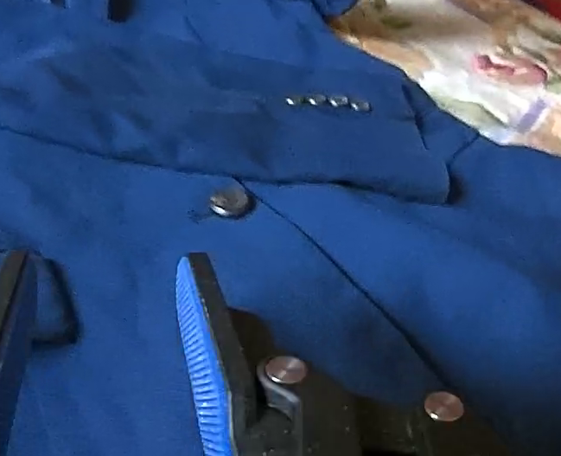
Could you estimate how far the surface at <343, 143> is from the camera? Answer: 29.4 cm
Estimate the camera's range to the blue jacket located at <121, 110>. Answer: 25.6 cm
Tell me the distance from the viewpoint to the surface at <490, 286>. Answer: 21.9 cm
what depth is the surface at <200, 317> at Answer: 10.0 cm
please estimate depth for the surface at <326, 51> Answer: 39.8 cm
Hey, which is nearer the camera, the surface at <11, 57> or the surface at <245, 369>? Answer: The surface at <245, 369>
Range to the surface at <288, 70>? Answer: 35.0 cm
